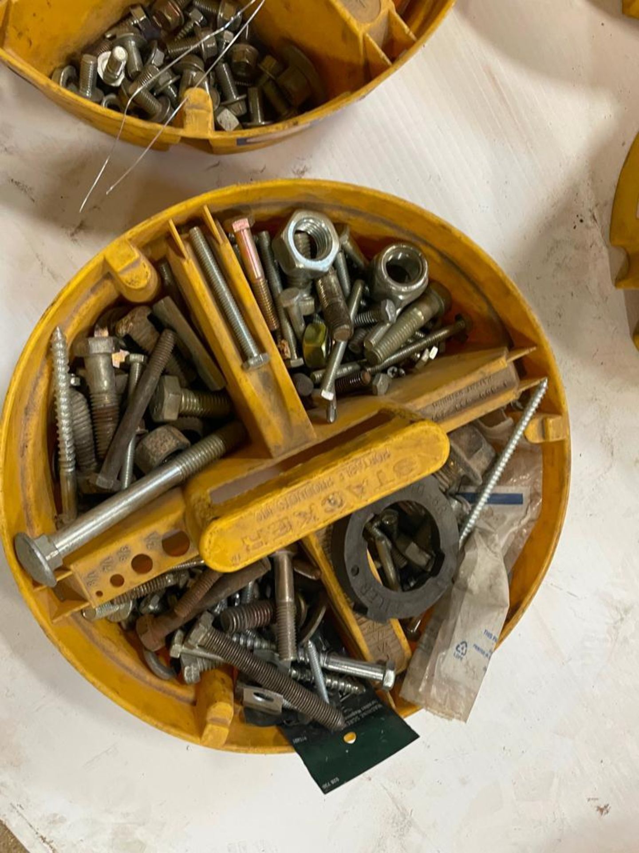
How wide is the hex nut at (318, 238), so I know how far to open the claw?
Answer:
about 0.029 metres
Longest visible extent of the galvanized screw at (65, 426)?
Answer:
about 0.089 metres
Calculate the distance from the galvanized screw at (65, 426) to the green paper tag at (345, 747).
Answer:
about 0.207 metres
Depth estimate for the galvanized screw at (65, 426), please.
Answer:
about 0.462 metres
